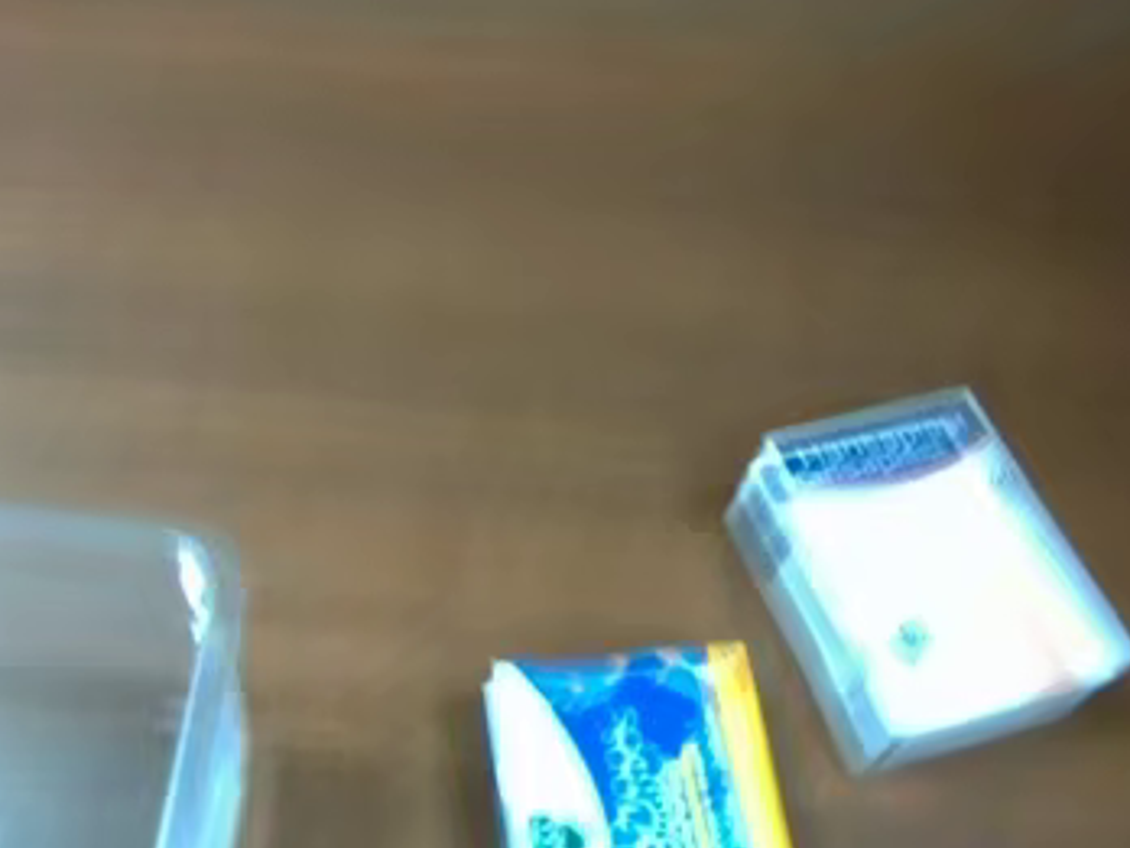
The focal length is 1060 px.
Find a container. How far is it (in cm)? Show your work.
Location: (949, 625)
Endpoints: (791, 638), (1046, 510)
Span in pixels = √((1046 - 791)² + (638 - 510)²) = 285 px
Physical span ≈ 9.1 cm
Depth = focal length · physical span / span in pixels = 1060 · 9.1 / 285 = 33.8 cm
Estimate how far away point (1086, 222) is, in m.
0.47
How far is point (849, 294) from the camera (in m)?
0.44
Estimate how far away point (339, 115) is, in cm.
49.9
